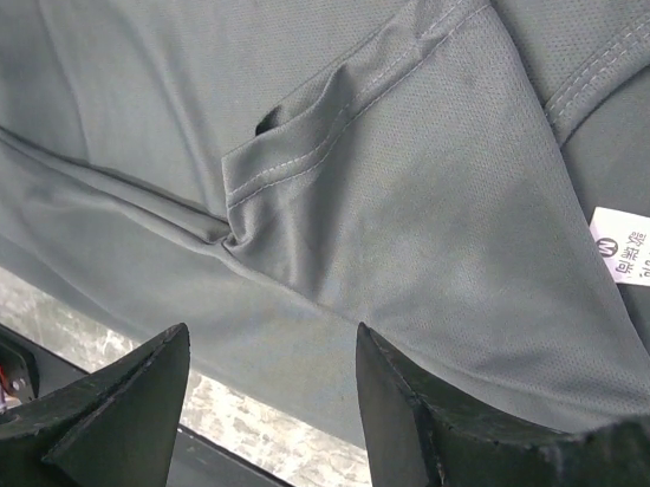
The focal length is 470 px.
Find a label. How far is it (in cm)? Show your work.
Location: (623, 235)
Edges: (622, 212), (622, 283)
Span in the image = 283 - 212 = 71 px
Actual span ~ 2.4 cm
Distance = focal length * actual span / span in the image = 470 * 2.4 / 71 = 15.9 cm
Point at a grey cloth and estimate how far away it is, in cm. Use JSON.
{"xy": [397, 197], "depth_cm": 19.2}
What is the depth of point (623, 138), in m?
0.144
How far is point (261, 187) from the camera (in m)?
0.202
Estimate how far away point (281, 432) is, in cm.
28.7
